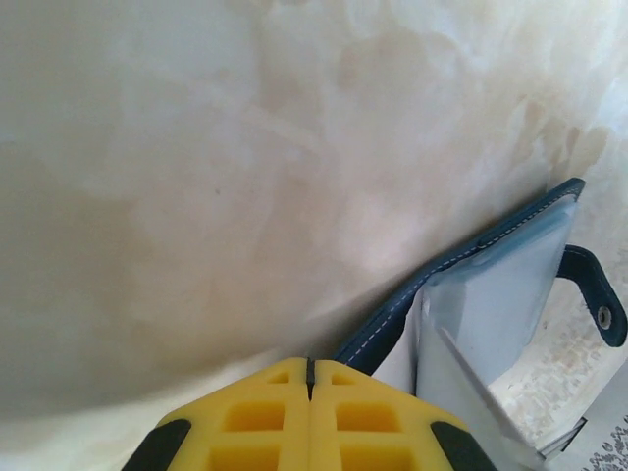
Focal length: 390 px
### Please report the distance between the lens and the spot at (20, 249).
0.059 meters.

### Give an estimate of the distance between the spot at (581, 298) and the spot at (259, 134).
0.279 meters.

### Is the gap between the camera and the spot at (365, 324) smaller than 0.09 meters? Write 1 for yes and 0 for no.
0

